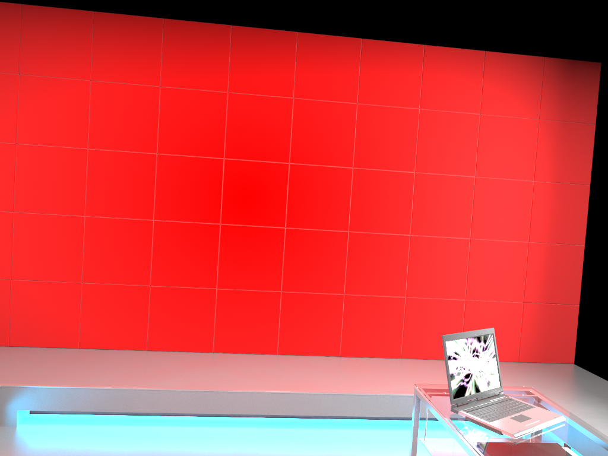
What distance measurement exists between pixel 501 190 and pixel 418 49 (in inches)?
51.5

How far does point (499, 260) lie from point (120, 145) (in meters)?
3.11

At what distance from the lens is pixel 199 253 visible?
13.2 ft

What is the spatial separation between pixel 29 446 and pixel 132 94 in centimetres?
243

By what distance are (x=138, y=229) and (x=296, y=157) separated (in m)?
1.32

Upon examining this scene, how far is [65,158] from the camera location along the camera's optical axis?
388cm

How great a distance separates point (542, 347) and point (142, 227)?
3373 millimetres

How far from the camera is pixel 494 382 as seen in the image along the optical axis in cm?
219

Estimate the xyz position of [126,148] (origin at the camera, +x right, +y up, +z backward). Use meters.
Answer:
(-1.32, 0.59, -3.92)

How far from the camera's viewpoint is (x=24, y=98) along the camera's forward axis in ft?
12.5

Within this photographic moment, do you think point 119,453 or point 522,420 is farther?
point 119,453

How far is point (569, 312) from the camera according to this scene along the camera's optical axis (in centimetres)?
439

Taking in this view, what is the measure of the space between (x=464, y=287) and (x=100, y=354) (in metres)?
2.86

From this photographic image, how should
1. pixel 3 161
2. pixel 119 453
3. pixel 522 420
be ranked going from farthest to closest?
1. pixel 3 161
2. pixel 119 453
3. pixel 522 420

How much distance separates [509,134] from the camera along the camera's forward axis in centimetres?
424

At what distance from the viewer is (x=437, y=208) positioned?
4.21 m

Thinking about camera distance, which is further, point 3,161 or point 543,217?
point 543,217

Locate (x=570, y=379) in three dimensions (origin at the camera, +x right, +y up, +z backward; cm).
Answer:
(202, -115, -398)

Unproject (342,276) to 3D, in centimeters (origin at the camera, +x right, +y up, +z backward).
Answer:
(30, -39, -416)

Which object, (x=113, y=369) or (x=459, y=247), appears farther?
(x=459, y=247)

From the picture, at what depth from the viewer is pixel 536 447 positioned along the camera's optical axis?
1.76 m

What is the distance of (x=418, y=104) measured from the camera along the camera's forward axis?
4.15m

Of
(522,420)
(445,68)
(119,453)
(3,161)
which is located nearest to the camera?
(522,420)
